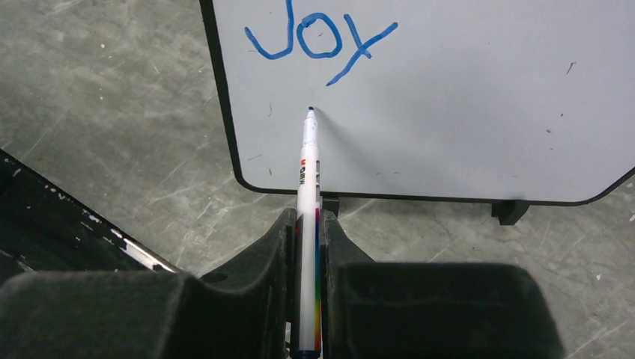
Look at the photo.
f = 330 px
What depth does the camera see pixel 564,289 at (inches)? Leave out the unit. 12.0
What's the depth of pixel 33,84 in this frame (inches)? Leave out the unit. 10.6
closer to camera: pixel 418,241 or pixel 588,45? pixel 588,45
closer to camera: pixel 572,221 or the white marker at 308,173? white marker at 308,173
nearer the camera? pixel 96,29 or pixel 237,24 pixel 237,24
